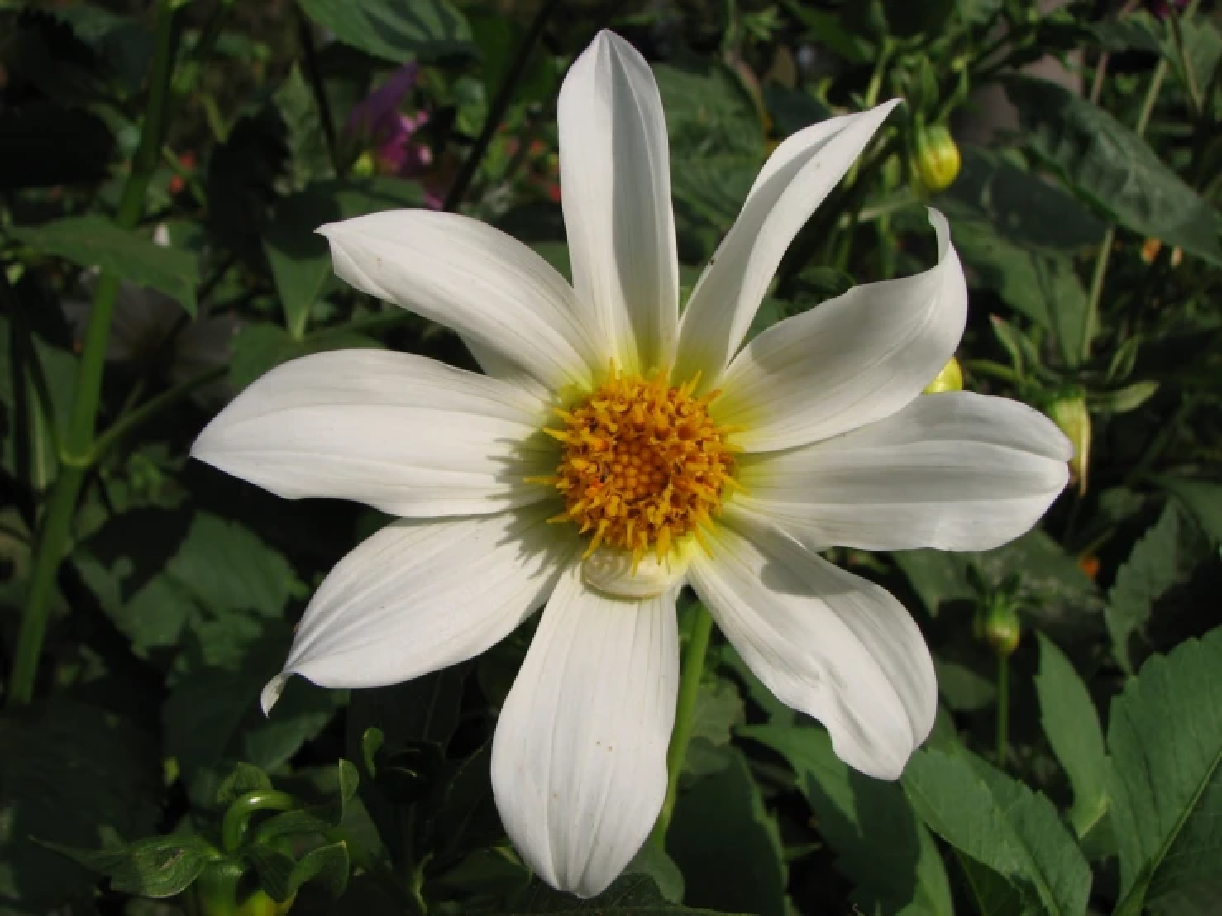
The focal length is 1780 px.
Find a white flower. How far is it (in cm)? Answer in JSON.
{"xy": [683, 495], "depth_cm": 20.5}
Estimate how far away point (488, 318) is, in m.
0.20
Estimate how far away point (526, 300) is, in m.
0.20
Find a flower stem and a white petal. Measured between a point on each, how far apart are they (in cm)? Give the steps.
Flower stem: at (683, 715), depth ≈ 20.2 cm
White petal: at (384, 434), depth ≈ 19.1 cm
Gap across the image ≈ 4.5 cm
Depth gap = 20.2 - 19.1 = 1.1 cm
Distance = √(gap across the image² + depth gap²) = √(4.5² + 1.1²) = 4.6 cm
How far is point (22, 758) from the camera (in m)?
0.24
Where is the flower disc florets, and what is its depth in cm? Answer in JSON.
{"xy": [642, 463], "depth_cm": 20.5}
